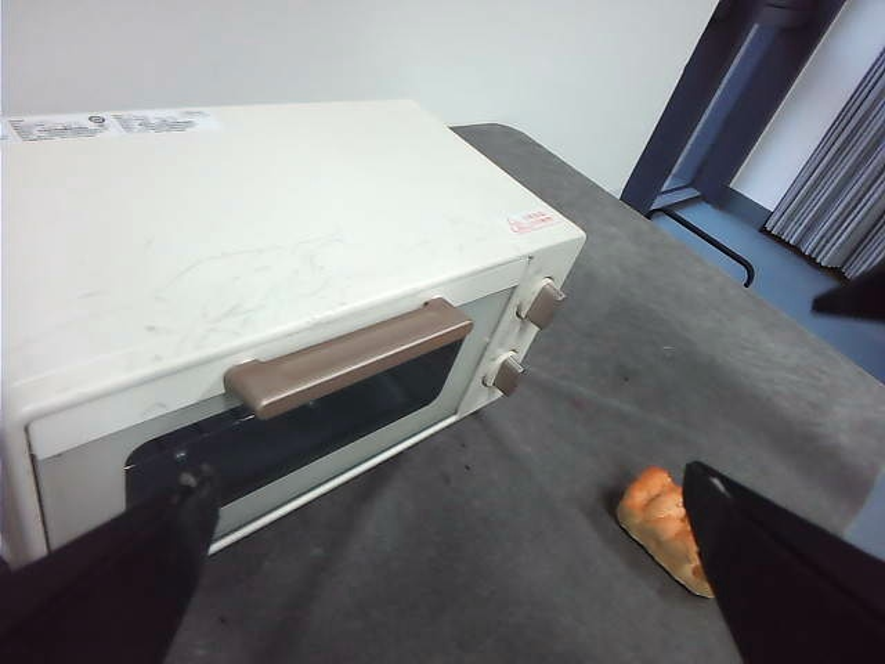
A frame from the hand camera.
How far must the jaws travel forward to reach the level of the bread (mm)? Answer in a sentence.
Along the tool axis, the bread sits beyond the tool tip by 301 mm.
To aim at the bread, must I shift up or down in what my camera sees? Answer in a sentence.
To aim directly at the bread, the end effector must shift, in its own camera frame, down.
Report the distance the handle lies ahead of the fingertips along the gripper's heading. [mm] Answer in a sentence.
The handle lies ahead of the gripper tips, along the gripper axis, by 173 mm.
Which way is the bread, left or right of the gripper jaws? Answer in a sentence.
The lateral correction needed for the bread is to the right.
